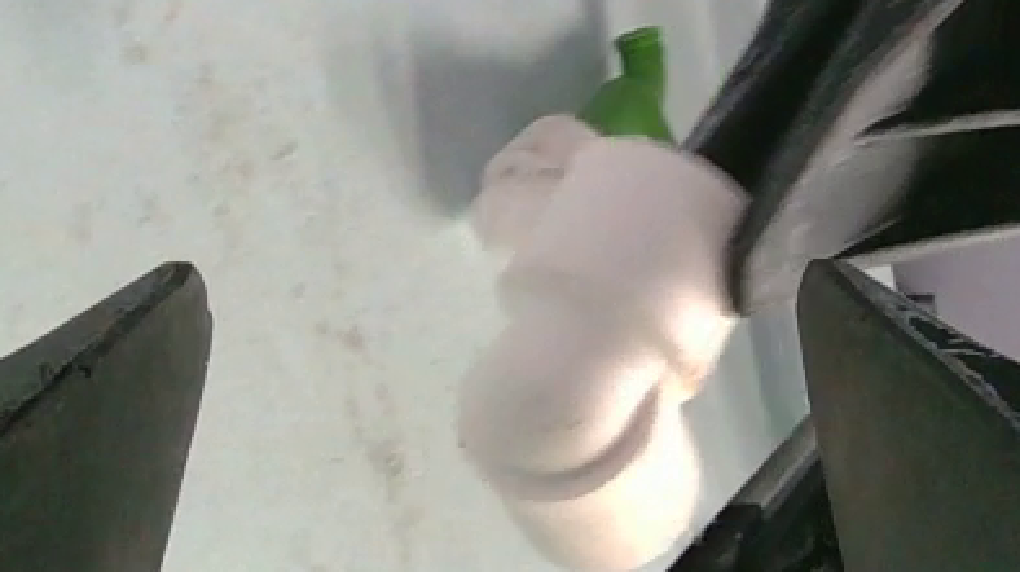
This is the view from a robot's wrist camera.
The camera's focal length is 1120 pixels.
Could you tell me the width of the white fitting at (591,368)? 3.3 centimeters
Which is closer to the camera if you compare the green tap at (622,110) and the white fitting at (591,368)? the white fitting
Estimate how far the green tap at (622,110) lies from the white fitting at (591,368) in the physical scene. 25.8 centimeters
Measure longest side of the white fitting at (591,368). 6.9 centimeters
